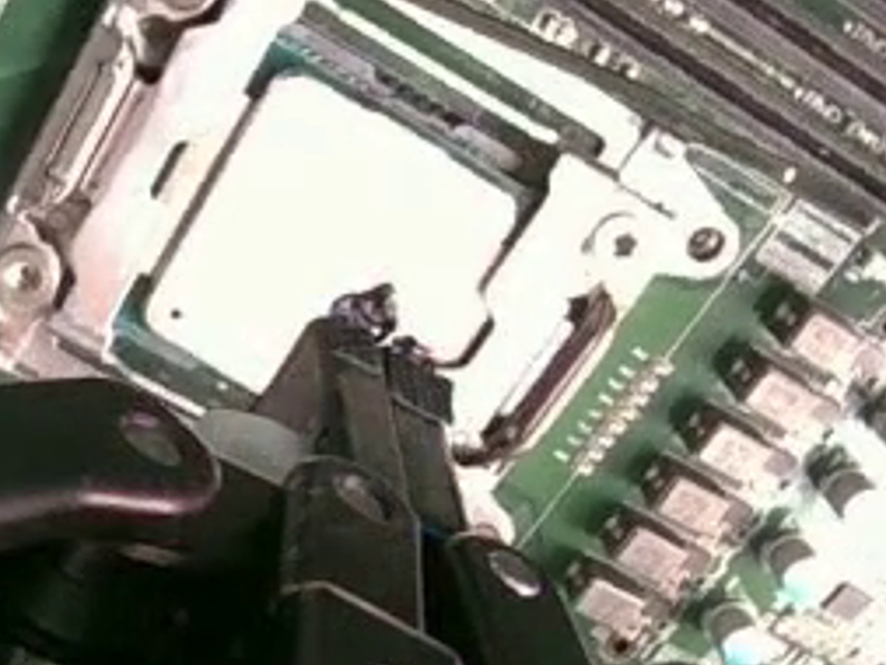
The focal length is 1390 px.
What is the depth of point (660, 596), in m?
0.23
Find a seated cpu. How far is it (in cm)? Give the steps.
Pixel: (341, 211)
Endpoints: (208, 188), (471, 341)
Span in the image = √((471 - 208)² + (341 - 188)²) = 304 px
Real span ≈ 4.3 cm
Depth = focal length · real span / span in the image = 1390 · 4.3 / 304 = 19.7 cm
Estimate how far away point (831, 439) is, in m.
0.21
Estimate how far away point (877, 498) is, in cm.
20.7
